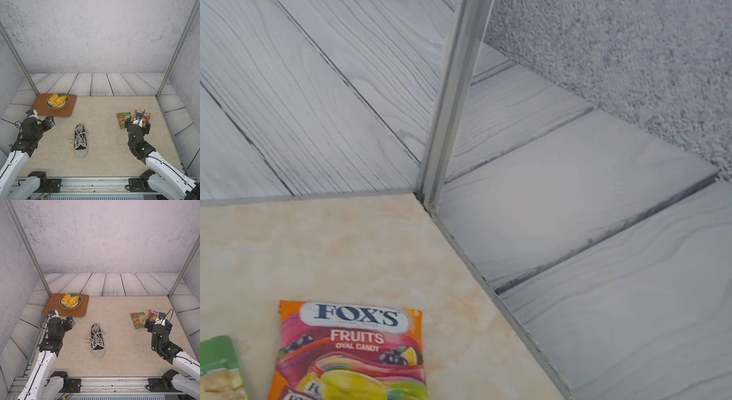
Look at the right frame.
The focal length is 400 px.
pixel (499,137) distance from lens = 522 mm.
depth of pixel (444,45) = 528 mm.
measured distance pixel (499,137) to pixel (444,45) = 130 mm.
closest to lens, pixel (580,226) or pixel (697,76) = Pixel (697,76).
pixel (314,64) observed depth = 453 mm.
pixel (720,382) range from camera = 337 mm.
